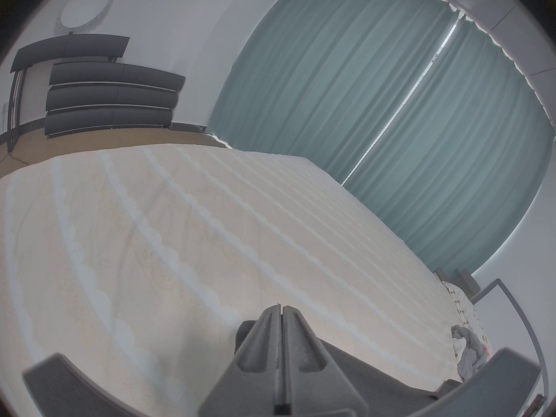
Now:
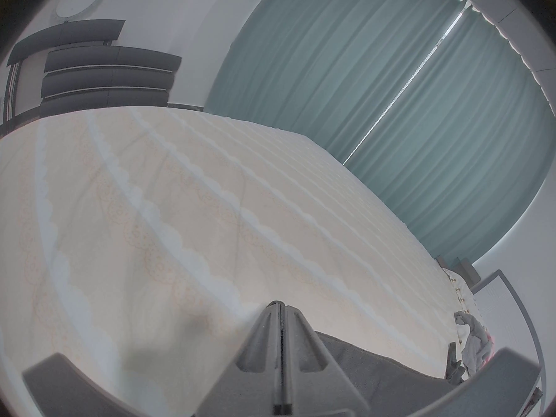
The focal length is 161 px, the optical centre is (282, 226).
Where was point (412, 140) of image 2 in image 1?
[409, 158]
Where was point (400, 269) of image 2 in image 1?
[396, 294]
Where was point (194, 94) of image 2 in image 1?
[196, 114]
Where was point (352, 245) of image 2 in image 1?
[351, 279]
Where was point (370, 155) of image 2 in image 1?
[368, 175]
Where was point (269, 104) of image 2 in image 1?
[269, 125]
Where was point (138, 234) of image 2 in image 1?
[184, 297]
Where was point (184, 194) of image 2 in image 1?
[212, 253]
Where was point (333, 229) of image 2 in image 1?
[334, 266]
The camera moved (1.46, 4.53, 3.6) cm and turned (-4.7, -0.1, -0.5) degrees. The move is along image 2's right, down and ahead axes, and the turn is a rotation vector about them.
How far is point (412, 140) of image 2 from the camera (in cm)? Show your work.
In image 1: (409, 158)
Lens distortion: too large to triangulate
Estimated depth ≈ 92.7 cm
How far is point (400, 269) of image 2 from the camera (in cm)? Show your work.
In image 1: (396, 294)
Lens distortion: too large to triangulate
Estimated depth ≈ 30.8 cm
